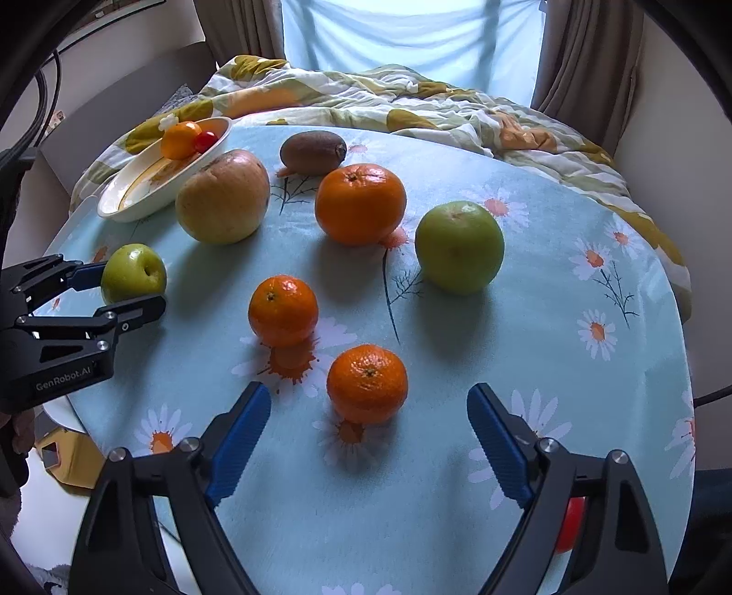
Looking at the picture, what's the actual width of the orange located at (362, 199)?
5.6 cm

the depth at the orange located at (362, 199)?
14.9 cm

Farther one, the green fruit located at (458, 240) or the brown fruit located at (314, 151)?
the brown fruit

